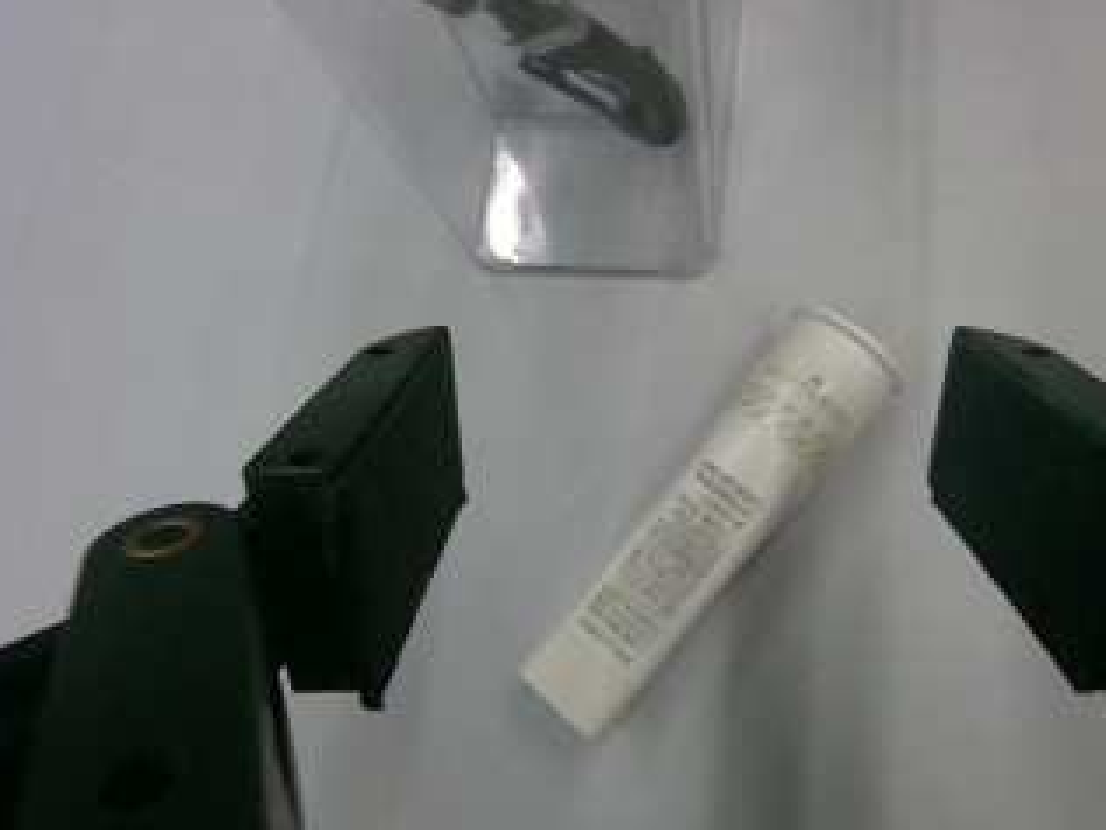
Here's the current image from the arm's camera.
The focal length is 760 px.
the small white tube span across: 2.0 cm.
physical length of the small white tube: 8.9 cm.
